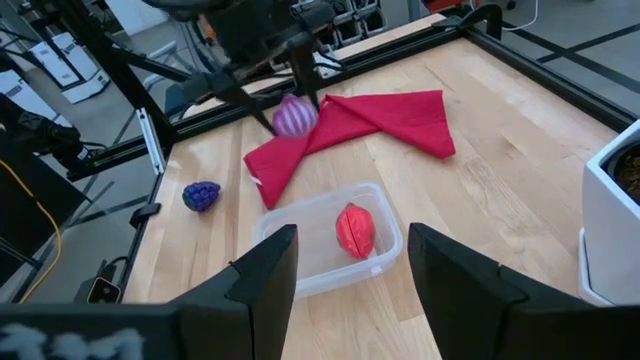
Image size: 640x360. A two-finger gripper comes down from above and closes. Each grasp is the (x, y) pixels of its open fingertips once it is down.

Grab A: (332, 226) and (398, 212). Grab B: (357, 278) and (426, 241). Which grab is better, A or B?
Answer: A

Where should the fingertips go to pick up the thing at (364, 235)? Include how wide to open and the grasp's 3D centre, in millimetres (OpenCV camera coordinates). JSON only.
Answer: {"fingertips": [[333, 234], [402, 224]], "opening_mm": 88, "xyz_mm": [58, 62, 403]}

